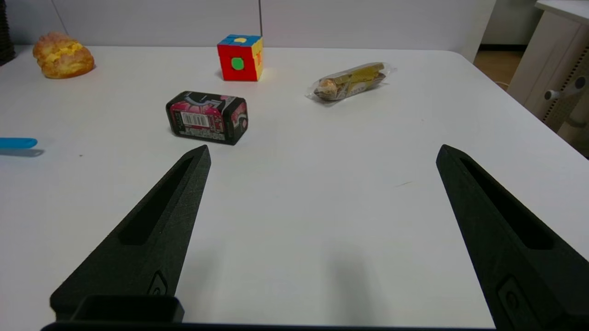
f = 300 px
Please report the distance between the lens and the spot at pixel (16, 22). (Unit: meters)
About 0.639 meters from the camera.

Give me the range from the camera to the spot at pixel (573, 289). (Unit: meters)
Its depth is about 0.069 meters.

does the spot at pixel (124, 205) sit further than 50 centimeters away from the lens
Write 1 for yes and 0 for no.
0

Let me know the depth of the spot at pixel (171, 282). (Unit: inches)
Maybe 3.7 inches.

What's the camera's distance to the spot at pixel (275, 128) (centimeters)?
Its depth is about 38.4 centimeters.

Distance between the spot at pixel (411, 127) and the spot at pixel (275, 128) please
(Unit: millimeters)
About 175 millimeters, straight-line.

